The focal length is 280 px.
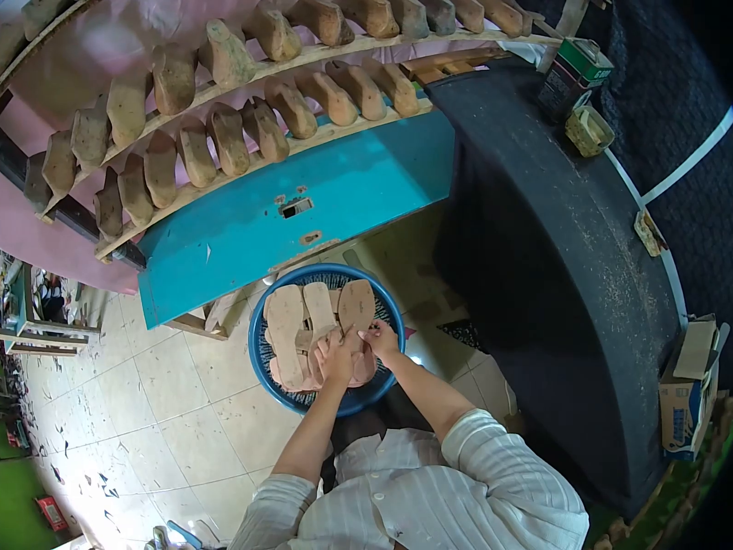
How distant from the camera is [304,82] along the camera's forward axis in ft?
1.727

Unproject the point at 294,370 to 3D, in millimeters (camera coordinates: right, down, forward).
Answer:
(-164, 224, 617)

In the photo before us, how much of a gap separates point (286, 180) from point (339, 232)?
226 mm

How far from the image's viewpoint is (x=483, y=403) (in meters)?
1.207

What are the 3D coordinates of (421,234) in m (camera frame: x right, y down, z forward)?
(0.277, -0.201, 1.398)

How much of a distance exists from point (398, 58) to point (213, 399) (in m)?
1.709

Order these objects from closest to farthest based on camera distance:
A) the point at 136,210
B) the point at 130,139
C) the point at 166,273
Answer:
the point at 130,139
the point at 136,210
the point at 166,273

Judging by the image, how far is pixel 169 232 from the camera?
693 millimetres

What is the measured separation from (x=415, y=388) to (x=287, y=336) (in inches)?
12.58

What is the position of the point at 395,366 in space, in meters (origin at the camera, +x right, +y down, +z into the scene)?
(0.061, 0.180, 0.540)

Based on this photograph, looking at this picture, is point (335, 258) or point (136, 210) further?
point (335, 258)

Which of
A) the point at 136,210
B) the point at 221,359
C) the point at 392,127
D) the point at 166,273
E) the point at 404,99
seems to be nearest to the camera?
the point at 136,210

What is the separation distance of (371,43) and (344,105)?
14.8 cm

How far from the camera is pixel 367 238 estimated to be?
1.402 m

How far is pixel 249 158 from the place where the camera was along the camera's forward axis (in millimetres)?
485

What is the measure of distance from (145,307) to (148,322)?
0.160 feet

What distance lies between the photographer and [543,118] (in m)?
0.598

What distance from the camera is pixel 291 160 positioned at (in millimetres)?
766

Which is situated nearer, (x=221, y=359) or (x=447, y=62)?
(x=447, y=62)

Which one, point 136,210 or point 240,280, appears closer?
point 136,210

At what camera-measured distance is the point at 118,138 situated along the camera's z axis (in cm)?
23.9

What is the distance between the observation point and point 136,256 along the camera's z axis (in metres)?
0.626

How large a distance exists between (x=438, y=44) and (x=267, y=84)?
777 millimetres
